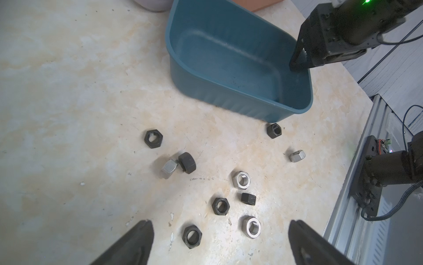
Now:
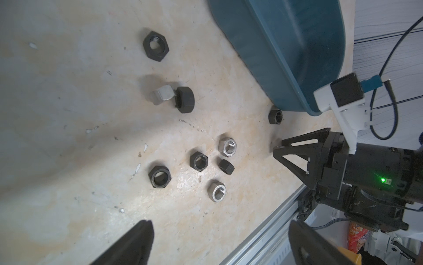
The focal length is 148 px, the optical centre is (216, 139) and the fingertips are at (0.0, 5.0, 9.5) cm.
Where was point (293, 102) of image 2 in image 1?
[279, 112]
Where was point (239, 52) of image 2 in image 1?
[215, 104]
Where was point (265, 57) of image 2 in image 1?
[233, 97]
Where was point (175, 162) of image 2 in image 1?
[201, 216]
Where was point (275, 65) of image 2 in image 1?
[243, 97]
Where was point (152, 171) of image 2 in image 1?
[184, 234]
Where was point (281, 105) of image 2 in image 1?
[273, 119]
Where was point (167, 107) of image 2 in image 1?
[177, 175]
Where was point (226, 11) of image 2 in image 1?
[190, 87]
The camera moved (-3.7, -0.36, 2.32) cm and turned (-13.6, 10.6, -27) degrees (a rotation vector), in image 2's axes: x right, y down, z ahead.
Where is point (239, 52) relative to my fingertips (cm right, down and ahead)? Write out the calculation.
Same point in image 1: (215, 104)
Lens distortion: small
Corrected for the turn = (215, 104) rotated by (13.6, -10.6, 27) degrees = (213, 62)
Disparity in x = 213 - 239 = -26 px
Pixels from centre = 213 - 216 = -3 px
Depth = (focal length * move right - pixels from centre * move ahead) / disparity = (148 * (-3.7) - (-3) * 2.32) / (-26) = (-547.6 - (-6.96)) / (-26) = -540.64 / (-26) = 20.8 cm
Right of the camera ≈ 3.2 cm
Down from the camera ≈ -11.4 cm
Offset = (right, down, depth) - fingertips = (3.2, -11.4, 20.8) - (0.0, 5.0, 9.5) = (3.2, -16.4, 11.3) cm
If I closed now, would that point be between the fingertips? no
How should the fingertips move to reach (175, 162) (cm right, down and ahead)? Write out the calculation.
Same point in image 1: (201, 216)
Lens distortion: small, but non-square pixels can throw off triangulation
Depth by eye ≈ 17.6 cm
Right of the camera ≈ -4.8 cm
Down from the camera ≈ 2.6 cm
Offset = (right, down, depth) - fingertips = (-4.8, 2.6, 17.6) - (0.0, 5.0, 9.5) = (-4.8, -2.4, 8.1) cm
If I closed now, would that point be between the fingertips? no
